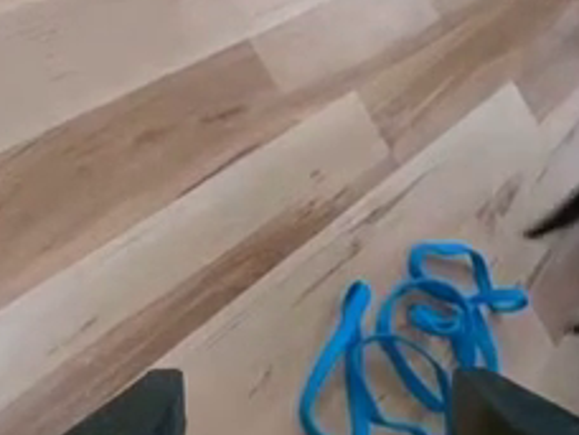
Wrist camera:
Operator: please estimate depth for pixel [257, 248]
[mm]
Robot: 337
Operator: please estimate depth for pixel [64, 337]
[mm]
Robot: 268
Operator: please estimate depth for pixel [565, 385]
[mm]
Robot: 451
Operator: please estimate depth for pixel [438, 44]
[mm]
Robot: 476
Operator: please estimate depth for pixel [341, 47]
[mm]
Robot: 416
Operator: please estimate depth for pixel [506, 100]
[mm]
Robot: 507
